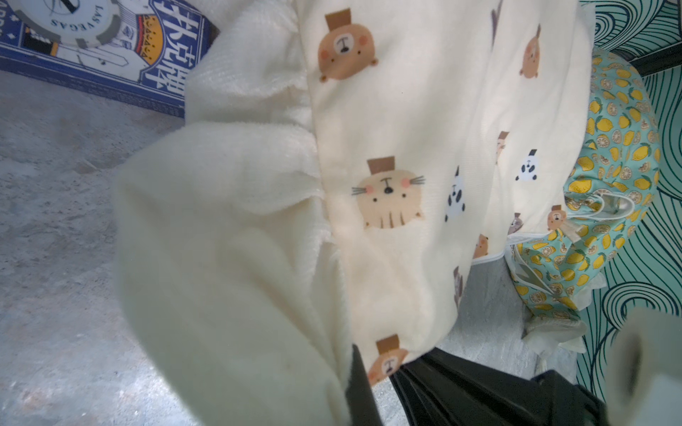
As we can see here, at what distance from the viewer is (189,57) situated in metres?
0.141

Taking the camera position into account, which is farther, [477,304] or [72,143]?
[477,304]

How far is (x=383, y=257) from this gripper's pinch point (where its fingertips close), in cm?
4.3

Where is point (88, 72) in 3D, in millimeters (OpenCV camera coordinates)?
(-124, -67, 118)

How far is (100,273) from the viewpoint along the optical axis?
13.3cm

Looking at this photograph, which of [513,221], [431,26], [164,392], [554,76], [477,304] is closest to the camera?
[431,26]

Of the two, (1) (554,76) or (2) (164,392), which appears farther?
(1) (554,76)

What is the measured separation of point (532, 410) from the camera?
11.6cm

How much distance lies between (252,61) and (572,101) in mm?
333

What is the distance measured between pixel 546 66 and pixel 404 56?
178 mm

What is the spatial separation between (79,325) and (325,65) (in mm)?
182

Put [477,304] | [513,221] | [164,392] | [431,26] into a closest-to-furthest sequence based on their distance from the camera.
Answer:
[431,26], [164,392], [513,221], [477,304]

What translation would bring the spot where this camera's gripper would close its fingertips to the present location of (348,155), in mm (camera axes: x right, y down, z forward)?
(5, -77, 18)

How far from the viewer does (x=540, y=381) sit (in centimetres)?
13.1

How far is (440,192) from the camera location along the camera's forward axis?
0.128 metres

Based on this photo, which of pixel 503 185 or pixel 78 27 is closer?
pixel 78 27

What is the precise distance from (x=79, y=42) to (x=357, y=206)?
0.504ft

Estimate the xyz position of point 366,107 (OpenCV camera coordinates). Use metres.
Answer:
(0.014, -0.049, 0.114)

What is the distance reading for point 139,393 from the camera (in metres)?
0.141

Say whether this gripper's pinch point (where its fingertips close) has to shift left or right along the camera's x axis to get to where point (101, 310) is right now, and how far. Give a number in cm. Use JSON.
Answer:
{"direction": "left", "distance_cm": 13.3}

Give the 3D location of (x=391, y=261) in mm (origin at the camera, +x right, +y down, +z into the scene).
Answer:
(26, 21, 116)

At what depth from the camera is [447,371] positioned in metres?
0.139

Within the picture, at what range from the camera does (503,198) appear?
24.5cm

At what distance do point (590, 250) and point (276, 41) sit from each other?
53.7 centimetres

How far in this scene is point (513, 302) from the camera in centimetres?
36.2

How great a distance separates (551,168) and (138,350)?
41.4 centimetres

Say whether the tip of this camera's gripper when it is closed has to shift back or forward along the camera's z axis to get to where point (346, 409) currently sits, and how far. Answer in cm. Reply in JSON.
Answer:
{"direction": "back", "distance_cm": 3.1}
